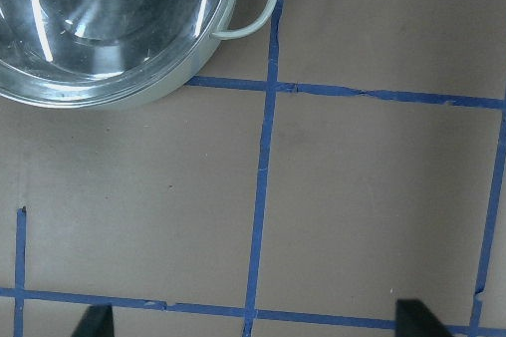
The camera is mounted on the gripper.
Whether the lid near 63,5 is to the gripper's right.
no
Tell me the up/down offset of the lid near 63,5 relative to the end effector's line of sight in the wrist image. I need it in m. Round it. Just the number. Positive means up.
0.15
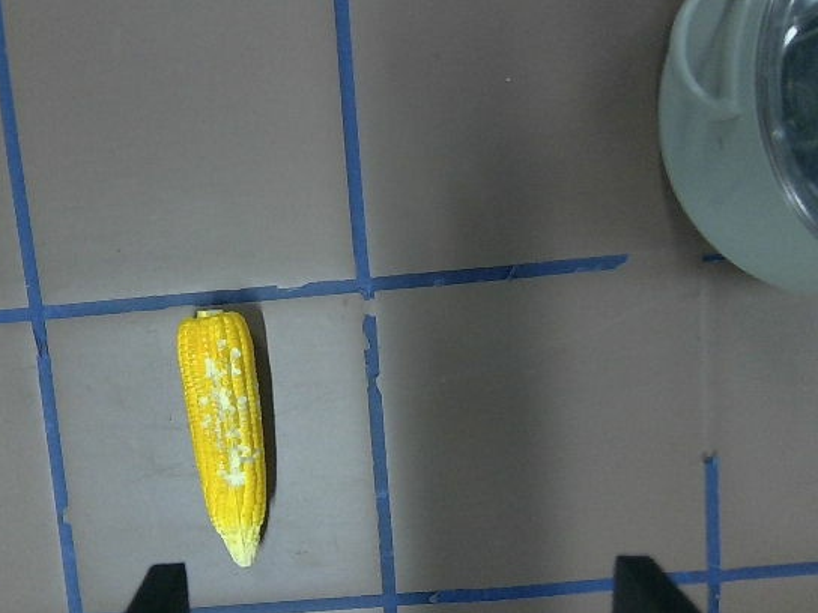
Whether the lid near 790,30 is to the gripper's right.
yes
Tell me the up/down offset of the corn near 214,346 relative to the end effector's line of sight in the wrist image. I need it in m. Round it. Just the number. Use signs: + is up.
0.01
